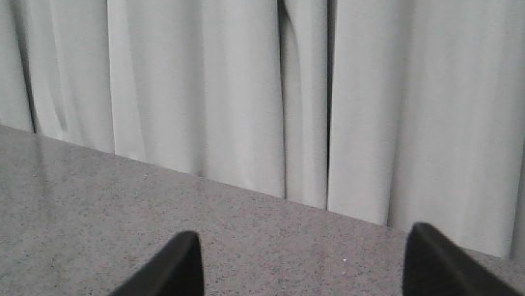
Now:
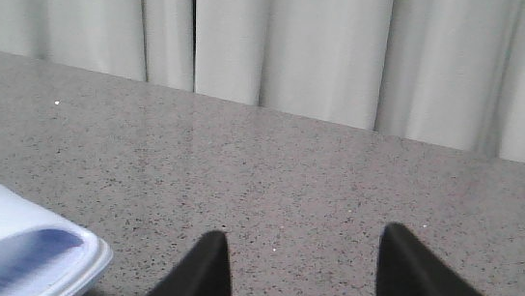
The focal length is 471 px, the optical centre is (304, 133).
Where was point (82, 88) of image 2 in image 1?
[233, 208]
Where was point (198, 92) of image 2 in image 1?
[330, 210]
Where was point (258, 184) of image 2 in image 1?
out of view
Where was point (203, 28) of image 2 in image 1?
[336, 155]
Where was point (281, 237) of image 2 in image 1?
out of view
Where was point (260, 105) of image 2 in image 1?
[389, 226]
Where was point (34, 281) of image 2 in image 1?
out of view
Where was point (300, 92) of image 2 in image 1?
[429, 214]
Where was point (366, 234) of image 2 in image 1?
out of view
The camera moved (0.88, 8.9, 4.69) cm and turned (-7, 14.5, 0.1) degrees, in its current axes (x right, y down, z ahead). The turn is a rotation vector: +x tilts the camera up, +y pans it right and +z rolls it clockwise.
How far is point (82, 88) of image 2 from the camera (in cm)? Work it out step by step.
In image 1: (233, 208)
Lens distortion: small
Without the rotation = (233, 208) rotated by (7, -14.5, -0.1) degrees = (105, 153)
Disparity in y = 153 - 88 = 65 px
Pixels from centre = 153 - 133 = 20 px
Depth = (focal length · move down - pixels from centre · move ahead) / disparity = (471 · 8.9 - 20 · 4.69) / 65 = (4191.9 - 93.8) / 65 = 4098.1 / 65 = 63.0 cm
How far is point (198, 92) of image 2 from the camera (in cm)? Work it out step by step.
In image 1: (330, 210)
Lens distortion: small
Without the rotation = (330, 210) rotated by (7, -14.5, -0.1) degrees = (210, 152)
Disparity in y = 152 - 92 = 60 px
Pixels from centre = 152 - 133 = 19 px
Depth = (focal length · move down - pixels from centre · move ahead) / disparity = (471 · 8.9 - 19 · 4.69) / 60 = (4191.9 - 89.11) / 60 = 4102.79 / 60 = 68.4 cm
